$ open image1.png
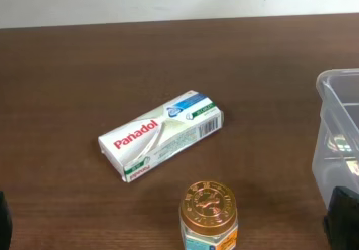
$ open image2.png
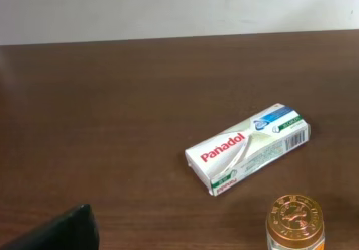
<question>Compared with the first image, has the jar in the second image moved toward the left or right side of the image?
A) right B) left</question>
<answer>A</answer>
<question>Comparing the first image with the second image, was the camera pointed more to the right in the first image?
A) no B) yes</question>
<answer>B</answer>
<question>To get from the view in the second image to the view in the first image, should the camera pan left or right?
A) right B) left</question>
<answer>A</answer>
